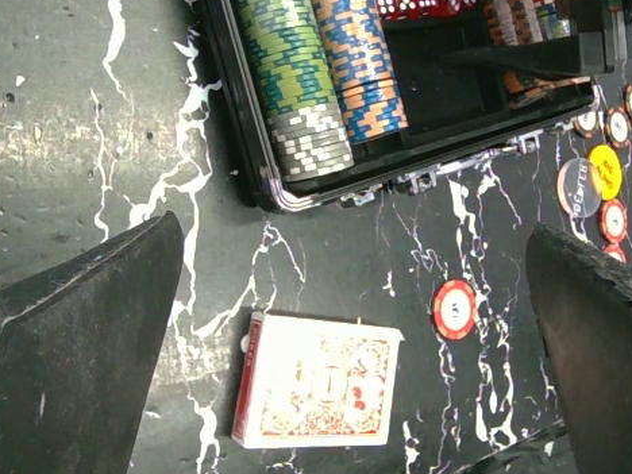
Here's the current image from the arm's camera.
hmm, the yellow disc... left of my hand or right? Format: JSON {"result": "right"}
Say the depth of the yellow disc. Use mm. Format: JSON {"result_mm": 521}
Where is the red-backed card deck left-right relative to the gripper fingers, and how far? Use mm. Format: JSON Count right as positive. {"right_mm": -19}
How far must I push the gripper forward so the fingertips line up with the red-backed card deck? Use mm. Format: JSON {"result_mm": 29}
